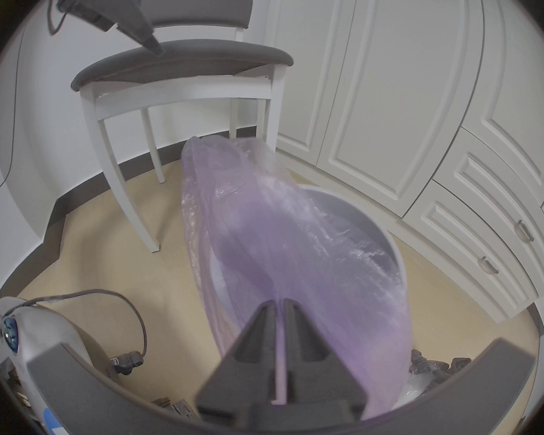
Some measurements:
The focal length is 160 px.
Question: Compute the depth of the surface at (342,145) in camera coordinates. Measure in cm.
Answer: 52.3 cm

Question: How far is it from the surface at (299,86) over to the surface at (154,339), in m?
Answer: 0.895 m

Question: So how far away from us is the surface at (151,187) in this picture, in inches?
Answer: 23.0 in

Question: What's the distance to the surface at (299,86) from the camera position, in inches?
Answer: 20.1 in

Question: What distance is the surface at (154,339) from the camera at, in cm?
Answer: 23.5 cm

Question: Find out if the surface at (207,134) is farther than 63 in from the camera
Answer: no

